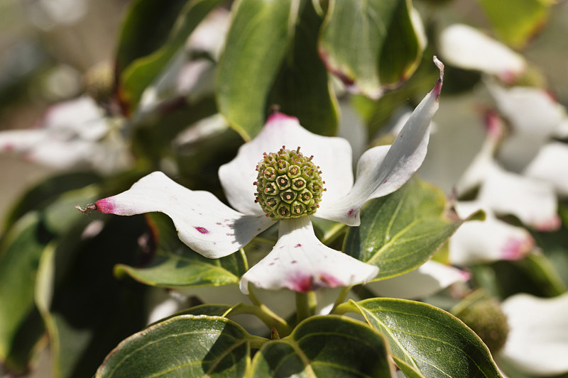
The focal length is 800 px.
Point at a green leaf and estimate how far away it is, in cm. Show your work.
Location: (182, 350)
Edge pixels: (106, 359), (249, 342)
Size in the image = √((249 - 106)² + (359 - 342)²) = 144 px
Actual size ≈ 2.0 cm
Depth = focal length × actual size / size in the image = 800 × 2.0 / 144 = 11.1 cm
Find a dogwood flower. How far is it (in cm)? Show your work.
Location: (285, 199)
Edge pixels: (89, 208), (419, 165)
Size in the image = √((419 - 89)² + (208 - 165)²) = 333 px
Actual size ≈ 4.9 cm
Depth = focal length × actual size / size in the image = 800 × 4.9 / 333 = 11.8 cm
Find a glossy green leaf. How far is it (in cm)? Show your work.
Location: (402, 228)
Edge pixels: (353, 257), (444, 203)
Size in the image = √((444 - 353)² + (257 - 203)²) = 106 px
Actual size ≈ 1.7 cm
Depth = focal length × actual size / size in the image = 800 × 1.7 / 106 = 12.8 cm
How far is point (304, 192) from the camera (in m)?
0.124
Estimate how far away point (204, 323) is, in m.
0.113
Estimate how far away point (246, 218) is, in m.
0.123
